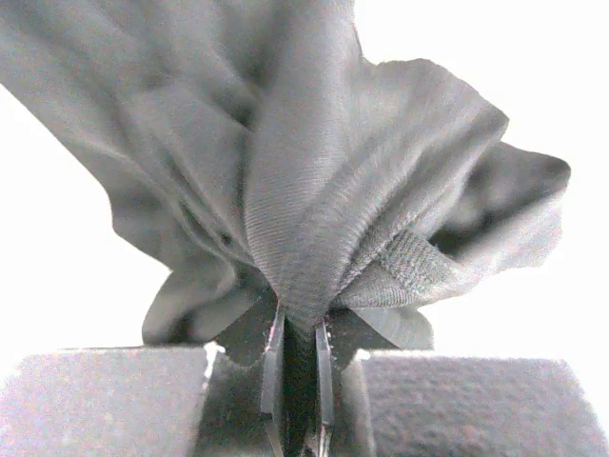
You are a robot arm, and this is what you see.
What's the range from the camera to the dark cloth near (314, 190) (mm)? Use a full sentence.
The photo places the dark cloth near (314, 190) at a depth of 117 mm.
What's the range from the camera to point (307, 182) (mm)? Tell me briefly.
The photo places point (307, 182) at a depth of 119 mm.
What's the range from the camera to point (139, 157) (mm)? Tell me briefly.
The photo places point (139, 157) at a depth of 161 mm.
What's the range from the camera to point (592, 131) (mm)? Tell me briefly.
The photo places point (592, 131) at a depth of 203 mm.
What's the range from the camera to point (36, 31) (mm)? Tell me briefly.
The photo places point (36, 31) at a depth of 143 mm.
What's the range from the camera to point (534, 211) (mm)? Tell me briefly.
The photo places point (534, 211) at a depth of 165 mm.
So how far is point (36, 31) from the dark cloth near (314, 190) (mm)? Use a full sentence.
The 3D distance between point (36, 31) and the dark cloth near (314, 190) comes to 127 mm.
